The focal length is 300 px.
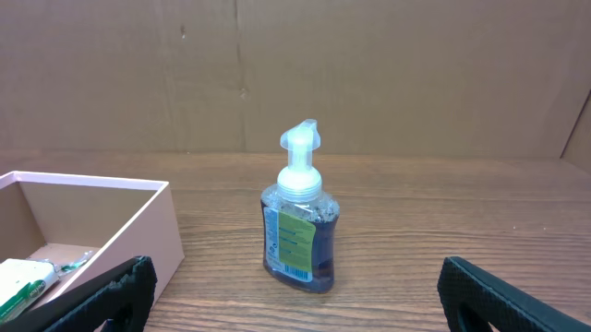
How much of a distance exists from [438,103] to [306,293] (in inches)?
18.05

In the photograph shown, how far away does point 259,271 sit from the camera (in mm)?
339

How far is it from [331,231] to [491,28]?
0.493 meters

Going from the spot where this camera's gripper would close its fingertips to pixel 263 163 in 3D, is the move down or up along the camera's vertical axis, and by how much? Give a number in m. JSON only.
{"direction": "up", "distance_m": 0.037}

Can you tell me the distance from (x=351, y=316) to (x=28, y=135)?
2.437ft

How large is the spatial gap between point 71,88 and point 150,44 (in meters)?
0.193

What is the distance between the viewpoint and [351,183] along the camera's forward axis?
1.711 ft

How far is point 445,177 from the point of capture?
0.546m

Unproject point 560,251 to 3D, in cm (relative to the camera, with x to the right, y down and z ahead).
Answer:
(33.5, 10.9, 37.2)

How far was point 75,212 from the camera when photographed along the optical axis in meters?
0.343

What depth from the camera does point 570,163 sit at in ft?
1.971

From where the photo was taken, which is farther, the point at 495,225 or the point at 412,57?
the point at 412,57

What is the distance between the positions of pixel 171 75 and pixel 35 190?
31.5 centimetres

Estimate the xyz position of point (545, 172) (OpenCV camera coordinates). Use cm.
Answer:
(48.2, 1.6, 56.6)

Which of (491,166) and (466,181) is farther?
(491,166)

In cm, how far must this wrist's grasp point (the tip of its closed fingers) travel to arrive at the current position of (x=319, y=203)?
18.8

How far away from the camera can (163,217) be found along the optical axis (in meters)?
0.303

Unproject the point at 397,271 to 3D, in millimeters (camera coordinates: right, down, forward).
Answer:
(119, 121, 339)

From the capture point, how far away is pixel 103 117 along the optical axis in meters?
0.612

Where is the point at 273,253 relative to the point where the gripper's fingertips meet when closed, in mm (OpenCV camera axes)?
(-20, 57, 218)

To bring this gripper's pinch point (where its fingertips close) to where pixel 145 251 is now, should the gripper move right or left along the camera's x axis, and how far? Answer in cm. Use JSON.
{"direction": "left", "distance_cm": 13.4}

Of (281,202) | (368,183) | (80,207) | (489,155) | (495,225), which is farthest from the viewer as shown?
(489,155)

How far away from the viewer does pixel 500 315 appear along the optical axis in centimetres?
6.8

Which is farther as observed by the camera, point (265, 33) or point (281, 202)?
point (265, 33)

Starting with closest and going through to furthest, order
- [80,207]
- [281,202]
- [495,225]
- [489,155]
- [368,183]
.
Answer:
[281,202] < [80,207] < [495,225] < [368,183] < [489,155]

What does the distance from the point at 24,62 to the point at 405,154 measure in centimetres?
77.3

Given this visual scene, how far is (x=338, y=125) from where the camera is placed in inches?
23.94
